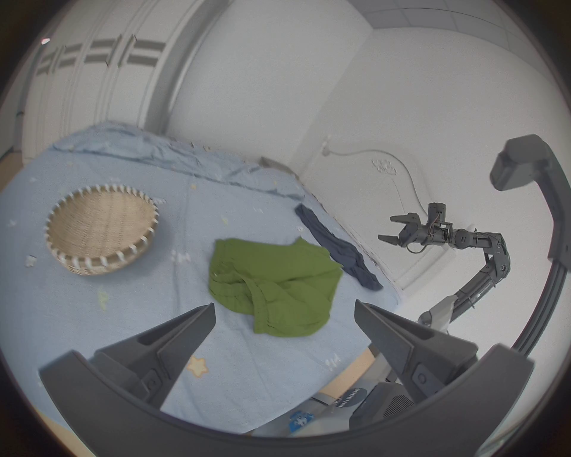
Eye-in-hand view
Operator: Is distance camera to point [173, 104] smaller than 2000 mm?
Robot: yes
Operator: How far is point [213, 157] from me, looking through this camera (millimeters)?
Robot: ~792 mm
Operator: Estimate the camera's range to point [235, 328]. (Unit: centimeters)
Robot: ~27.4 cm
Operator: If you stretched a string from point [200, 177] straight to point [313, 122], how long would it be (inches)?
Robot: ~64.9 in
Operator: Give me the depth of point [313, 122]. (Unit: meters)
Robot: ~1.671 m
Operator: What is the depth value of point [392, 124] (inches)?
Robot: ~34.9 in
